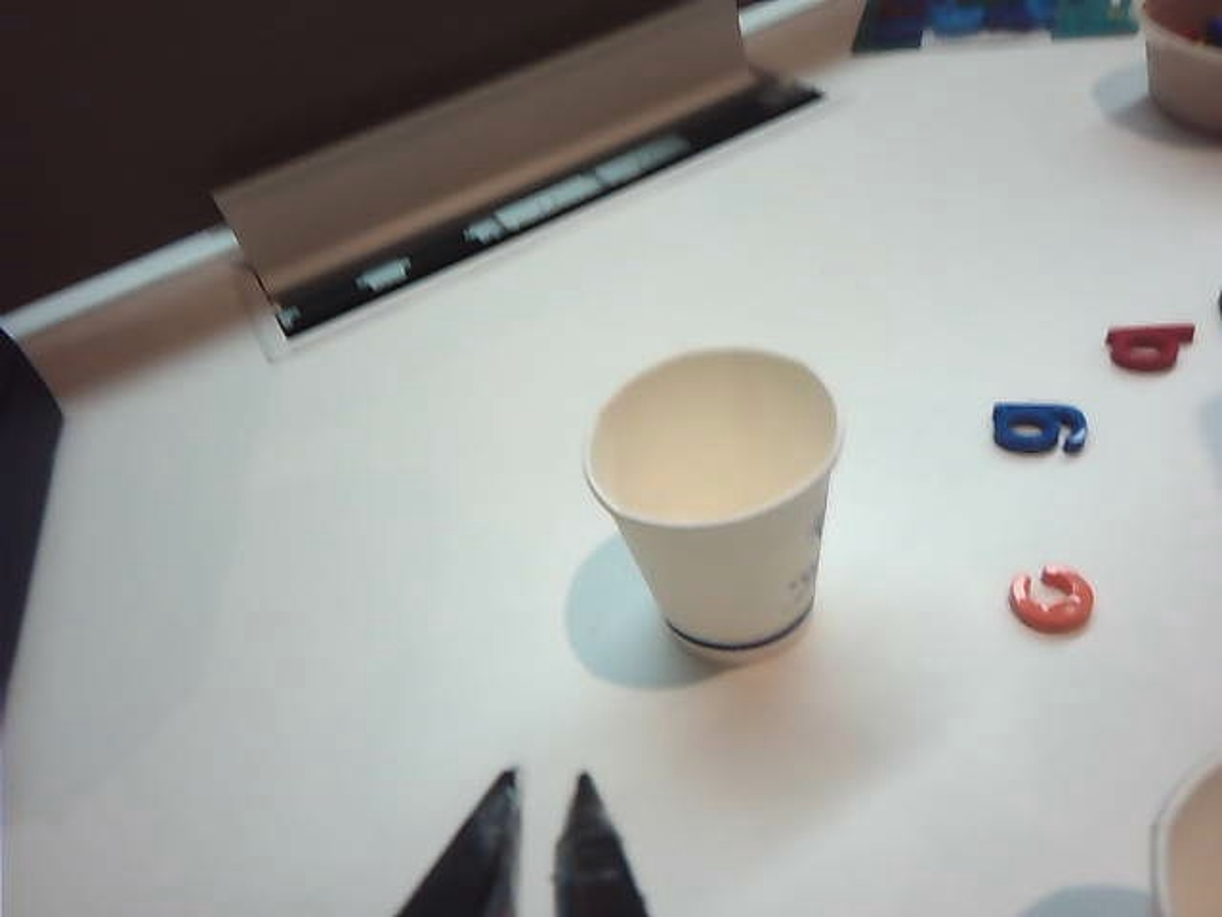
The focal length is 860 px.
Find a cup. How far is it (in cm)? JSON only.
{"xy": [716, 497], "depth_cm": 29.4}
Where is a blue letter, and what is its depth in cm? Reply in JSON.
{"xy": [1037, 426], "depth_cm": 33.0}
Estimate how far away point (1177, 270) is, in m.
0.381
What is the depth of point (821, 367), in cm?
38.0
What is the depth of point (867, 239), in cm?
44.2
